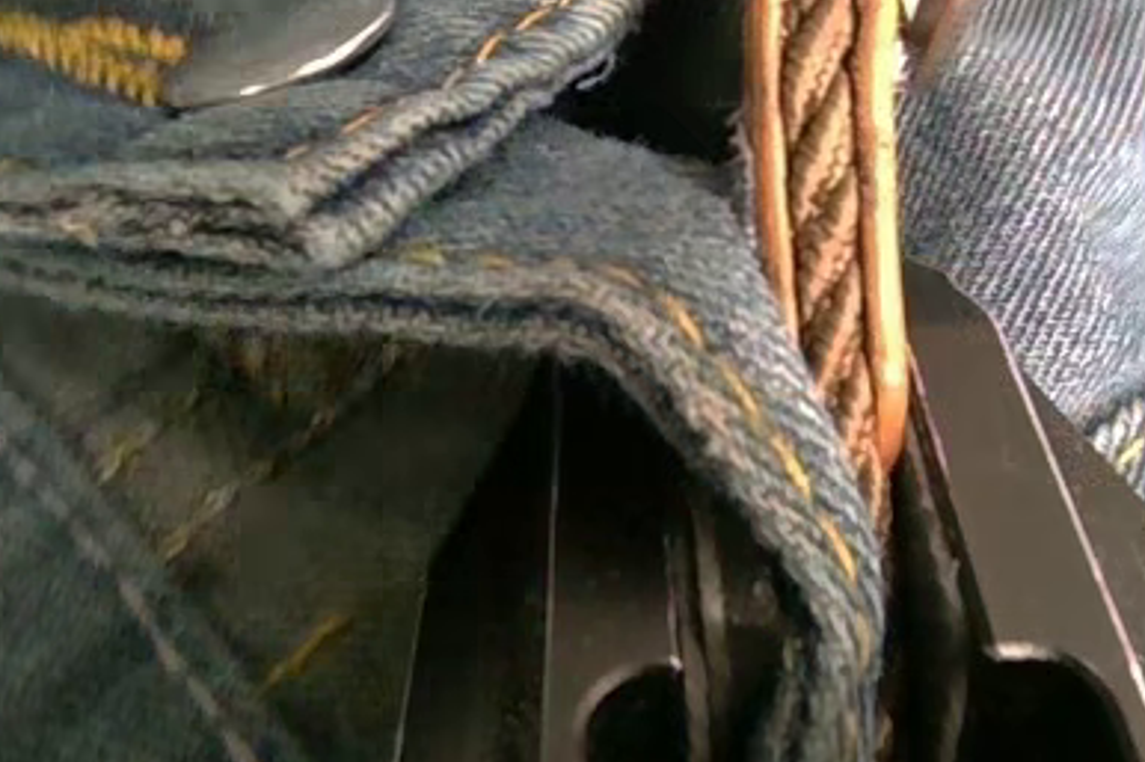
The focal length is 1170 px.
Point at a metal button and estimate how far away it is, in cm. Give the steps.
Pixel: (283, 42)
Endpoints: (160, 86), (396, 7)
Size in the image = √((396 − 160)² + (86 − 7)²) = 249 px
True size ≈ 1.8 cm
Depth = focal length × true size ÷ size in the image = 1170 × 1.8 ÷ 249 = 8.5 cm
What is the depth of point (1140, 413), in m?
0.095
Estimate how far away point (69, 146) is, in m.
0.080
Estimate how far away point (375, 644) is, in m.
0.084
